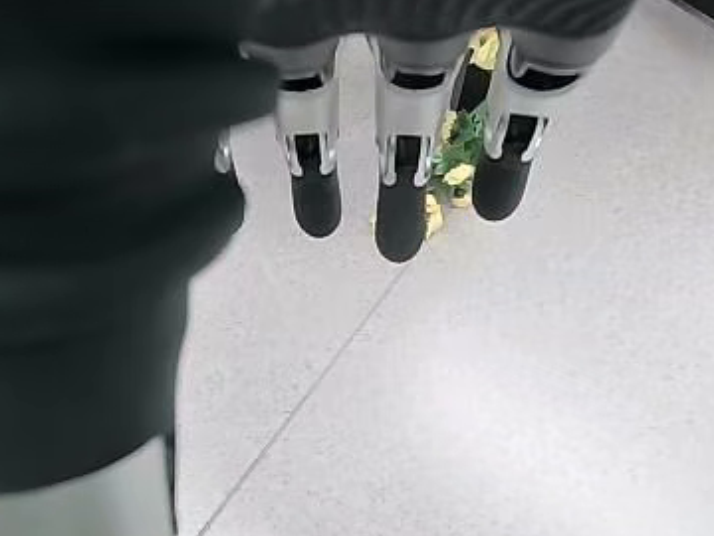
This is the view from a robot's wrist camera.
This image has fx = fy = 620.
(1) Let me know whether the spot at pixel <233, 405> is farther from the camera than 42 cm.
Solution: yep
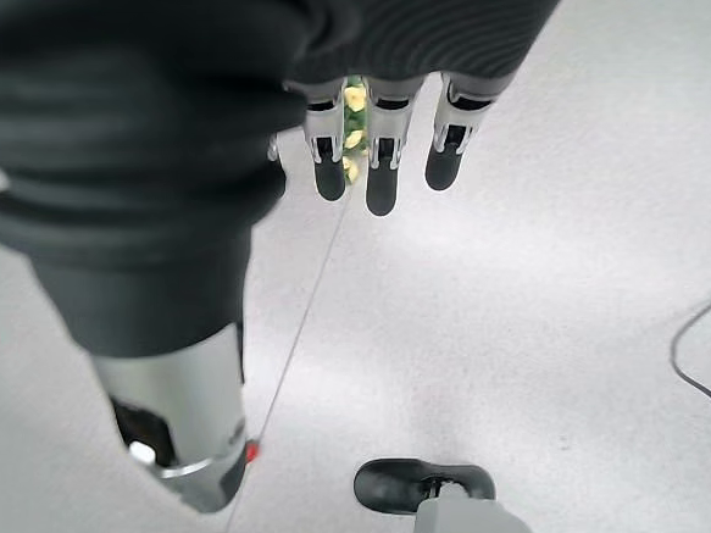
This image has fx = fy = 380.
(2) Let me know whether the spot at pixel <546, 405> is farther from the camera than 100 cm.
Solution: nope
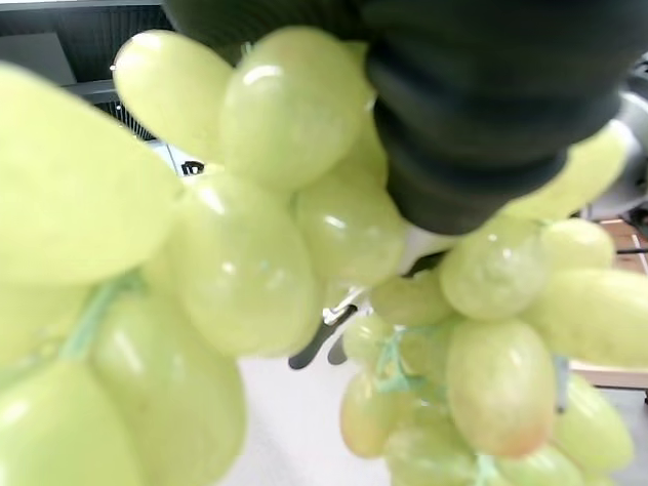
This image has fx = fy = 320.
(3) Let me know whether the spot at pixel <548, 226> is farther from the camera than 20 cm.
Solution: nope
